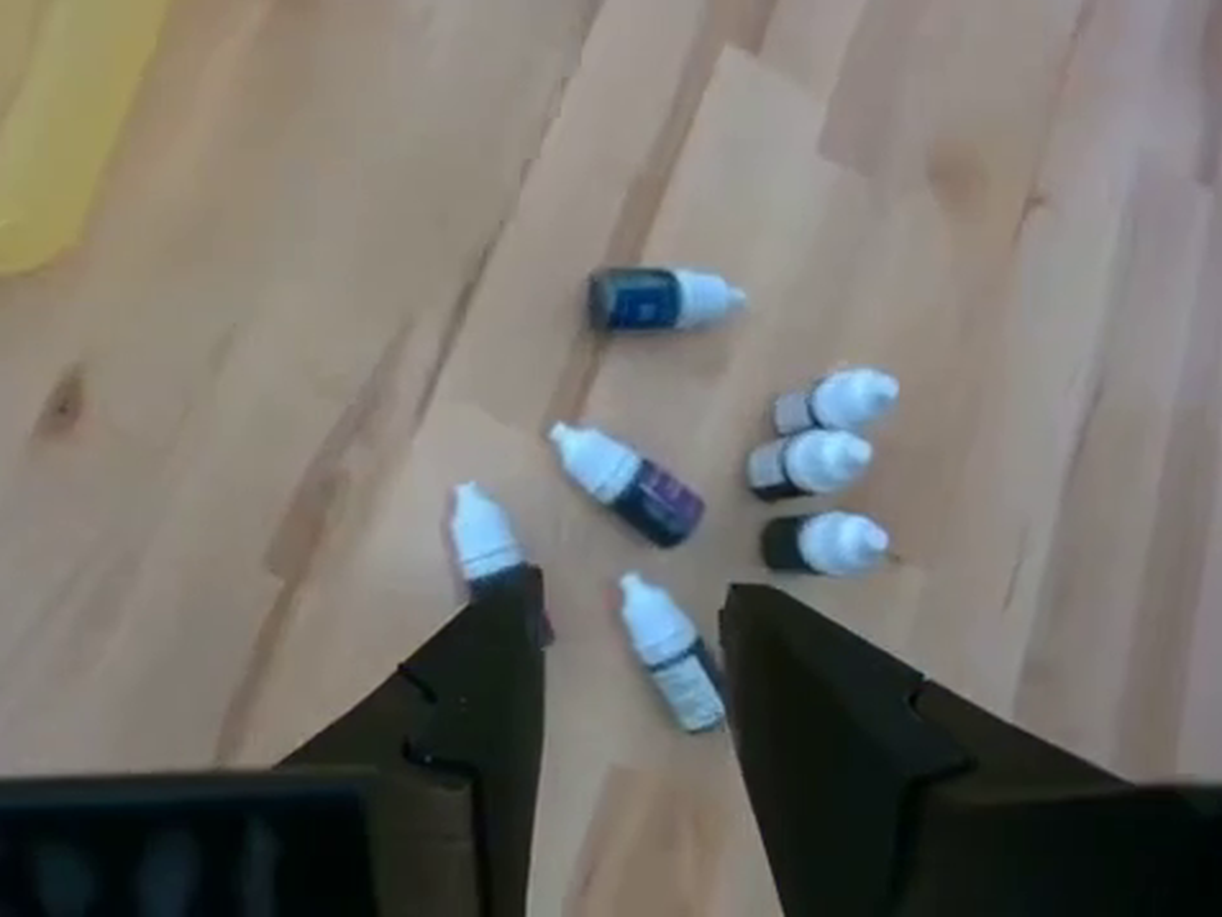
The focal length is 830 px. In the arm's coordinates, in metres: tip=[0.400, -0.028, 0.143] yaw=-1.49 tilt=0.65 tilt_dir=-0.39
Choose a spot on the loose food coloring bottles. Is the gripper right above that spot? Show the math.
Loose food coloring bottles: at (634, 482)
Where the gripper would land: (454, 631)
Offset right in the image: about 0.045 m
Offset up in the image: about 0.040 m
Image right, in the arm's axes = (cos(yaw), sin(yaw)) = (cos(-1.49), sin(-1.49)) = (0.081, -0.997)
Image up, in the arm's axes = (-sin(yaw), cos(yaw)) = (0.997, 0.081)
Move = offset right * image right + offset up * image up = 0.045 * (0.081, -0.997) + 0.040 * (0.997, 0.081) = (0.044, -0.042) m
Target = tip + move = (0.400, -0.028) + (0.044, -0.042) = (0.444, -0.070) m
Length of the move = sqrt(0.044^2 + (-0.042)^2) = 0.061 m
Lined up (within 0.02 m)? 0.061 >= 0.02, so no
